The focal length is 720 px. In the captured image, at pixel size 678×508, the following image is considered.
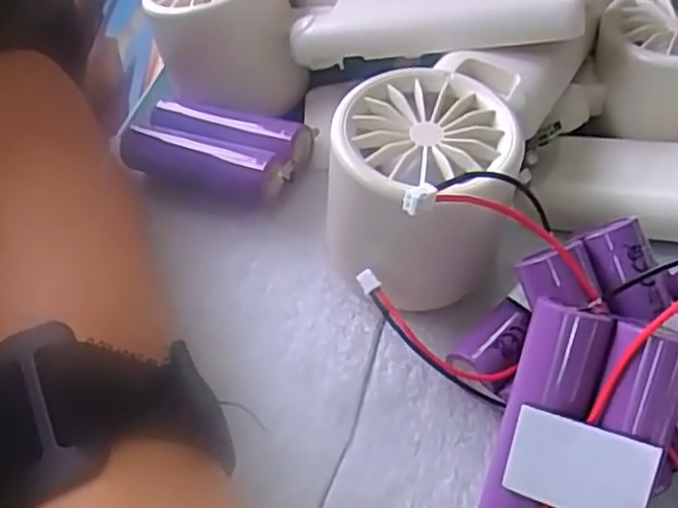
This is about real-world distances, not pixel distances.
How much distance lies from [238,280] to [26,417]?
110 millimetres

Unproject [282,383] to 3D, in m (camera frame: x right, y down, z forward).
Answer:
(-0.017, 0.039, 0.216)

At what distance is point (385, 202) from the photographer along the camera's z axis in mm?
193

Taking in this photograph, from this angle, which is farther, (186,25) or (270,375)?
(186,25)

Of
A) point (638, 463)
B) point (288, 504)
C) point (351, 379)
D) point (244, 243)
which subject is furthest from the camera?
point (244, 243)

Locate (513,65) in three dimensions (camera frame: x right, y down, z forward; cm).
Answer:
(5.8, -6.3, 24.1)

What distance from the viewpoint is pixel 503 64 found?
0.242 meters

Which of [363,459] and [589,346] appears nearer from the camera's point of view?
[589,346]

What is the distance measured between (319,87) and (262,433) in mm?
144

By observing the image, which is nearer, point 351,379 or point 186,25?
point 351,379

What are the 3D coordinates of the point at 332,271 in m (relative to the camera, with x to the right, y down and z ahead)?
(-0.002, 0.006, 0.240)

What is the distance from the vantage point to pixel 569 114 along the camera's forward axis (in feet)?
0.862

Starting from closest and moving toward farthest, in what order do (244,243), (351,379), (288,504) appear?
(288,504), (351,379), (244,243)

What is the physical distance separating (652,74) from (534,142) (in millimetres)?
49

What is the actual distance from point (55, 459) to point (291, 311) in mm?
109

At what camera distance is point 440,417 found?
209mm

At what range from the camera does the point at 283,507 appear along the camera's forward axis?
193 millimetres

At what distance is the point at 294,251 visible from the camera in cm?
25.0

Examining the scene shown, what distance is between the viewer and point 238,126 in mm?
272

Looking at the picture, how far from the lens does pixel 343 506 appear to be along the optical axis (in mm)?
193

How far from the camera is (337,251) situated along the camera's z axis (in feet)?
0.763
